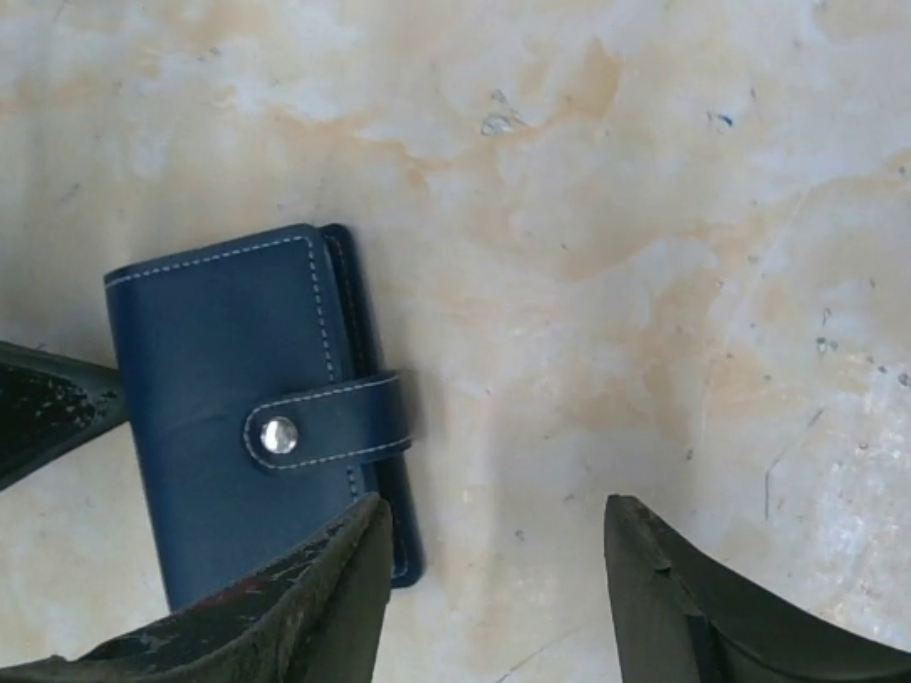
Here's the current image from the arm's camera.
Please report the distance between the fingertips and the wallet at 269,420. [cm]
7.7
